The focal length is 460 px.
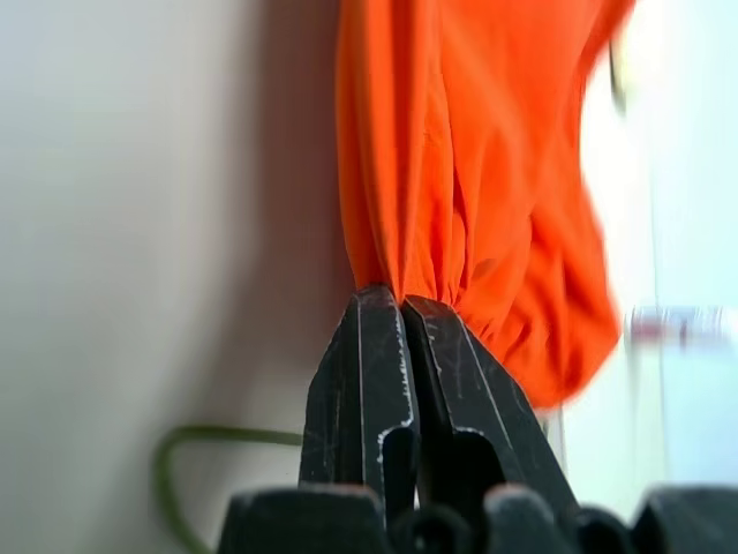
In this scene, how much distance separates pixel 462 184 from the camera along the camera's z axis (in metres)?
0.12

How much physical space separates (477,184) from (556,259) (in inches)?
3.86

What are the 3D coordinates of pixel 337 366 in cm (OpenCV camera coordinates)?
(-0.4, 1.4, 7.0)

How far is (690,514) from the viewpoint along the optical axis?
48 mm

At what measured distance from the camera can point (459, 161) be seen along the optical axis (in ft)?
0.41

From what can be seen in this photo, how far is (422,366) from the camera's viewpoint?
0.224 ft

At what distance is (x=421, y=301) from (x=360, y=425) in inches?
1.18

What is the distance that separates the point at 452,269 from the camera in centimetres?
11.8

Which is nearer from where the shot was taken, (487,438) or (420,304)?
(487,438)

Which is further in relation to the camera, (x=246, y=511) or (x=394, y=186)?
(x=394, y=186)

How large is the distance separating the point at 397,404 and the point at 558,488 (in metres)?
0.02

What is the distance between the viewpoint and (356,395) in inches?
2.46

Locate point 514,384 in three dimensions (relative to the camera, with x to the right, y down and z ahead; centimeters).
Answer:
(2.2, 1.6, 6.6)

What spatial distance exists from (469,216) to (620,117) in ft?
1.33

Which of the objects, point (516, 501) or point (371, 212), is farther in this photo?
point (371, 212)

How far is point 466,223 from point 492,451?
0.253 ft

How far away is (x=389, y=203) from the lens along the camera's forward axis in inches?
3.62

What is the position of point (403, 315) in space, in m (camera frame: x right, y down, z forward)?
(0.007, 0.007, 0.081)

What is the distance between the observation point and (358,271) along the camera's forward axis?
99 mm

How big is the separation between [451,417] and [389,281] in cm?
3.7

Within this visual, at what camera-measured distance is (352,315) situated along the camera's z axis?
7.8 centimetres
